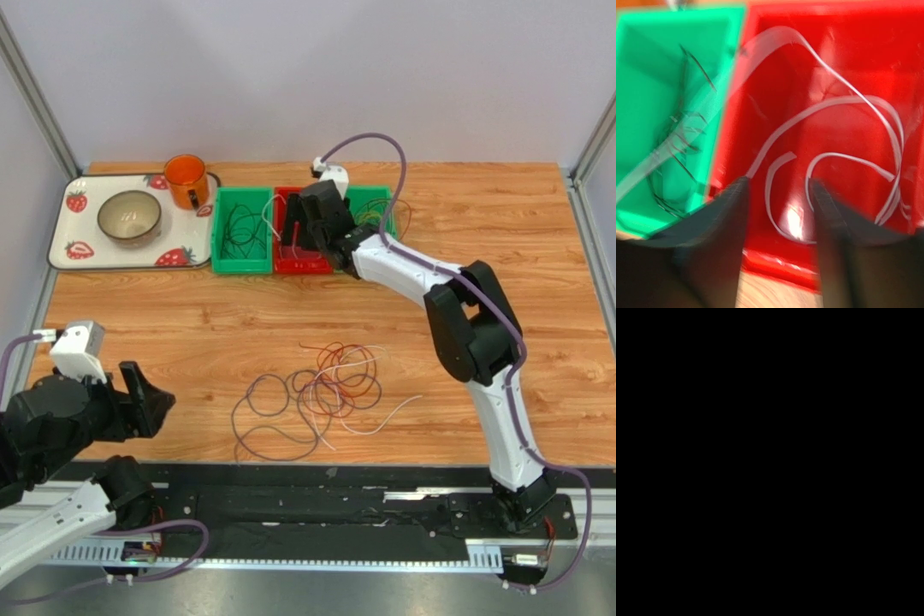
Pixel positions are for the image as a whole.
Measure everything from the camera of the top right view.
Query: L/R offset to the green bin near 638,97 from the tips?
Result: Left: 11.5cm
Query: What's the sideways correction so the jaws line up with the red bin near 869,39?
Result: Right: 5.8cm
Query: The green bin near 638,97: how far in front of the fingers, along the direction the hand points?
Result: 9.6cm
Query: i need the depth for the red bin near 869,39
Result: 17.7cm
